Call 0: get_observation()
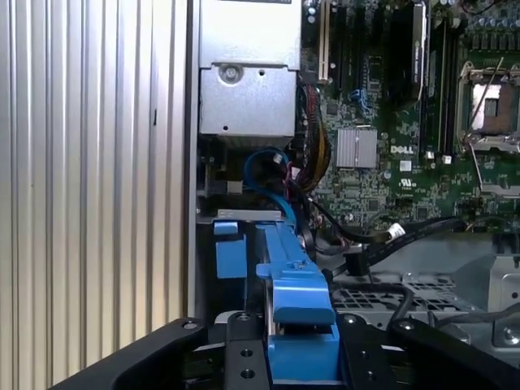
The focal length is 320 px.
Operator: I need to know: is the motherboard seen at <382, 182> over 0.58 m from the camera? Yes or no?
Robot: No.
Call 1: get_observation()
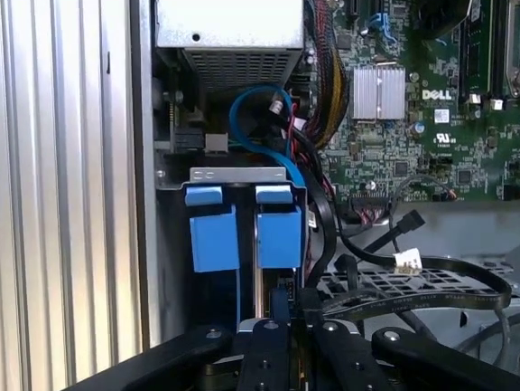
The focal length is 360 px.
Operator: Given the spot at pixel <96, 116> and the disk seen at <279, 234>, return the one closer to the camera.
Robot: Of the spot at pixel <96, 116> and the disk seen at <279, 234>, the lower depth value goes to the disk seen at <279, 234>.
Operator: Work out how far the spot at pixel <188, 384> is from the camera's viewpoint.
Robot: The distance between the lens and the spot at pixel <188, 384> is 0.101 m.
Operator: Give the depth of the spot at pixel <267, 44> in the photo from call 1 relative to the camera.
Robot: The z-distance from the camera to the spot at pixel <267, 44> in the photo from call 1 is 0.150 m.
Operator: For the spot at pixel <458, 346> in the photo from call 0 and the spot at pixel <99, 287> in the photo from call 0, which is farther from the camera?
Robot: Comparing the spot at pixel <99, 287> in the photo from call 0 and the spot at pixel <458, 346> in the photo from call 0, the more distant object is the spot at pixel <99, 287> in the photo from call 0.
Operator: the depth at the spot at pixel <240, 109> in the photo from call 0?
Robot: The distance from the camera to the spot at pixel <240, 109> in the photo from call 0 comes out to 0.210 m.
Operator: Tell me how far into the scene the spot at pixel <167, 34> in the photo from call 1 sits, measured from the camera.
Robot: The range from the camera to the spot at pixel <167, 34> in the photo from call 1 is 0.148 m.
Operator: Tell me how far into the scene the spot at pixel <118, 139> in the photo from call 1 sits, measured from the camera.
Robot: Seen from the camera, the spot at pixel <118, 139> in the photo from call 1 lies at a depth of 0.310 m.
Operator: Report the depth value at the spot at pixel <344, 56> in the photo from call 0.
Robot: The camera sees the spot at pixel <344, 56> in the photo from call 0 at a depth of 0.348 m.
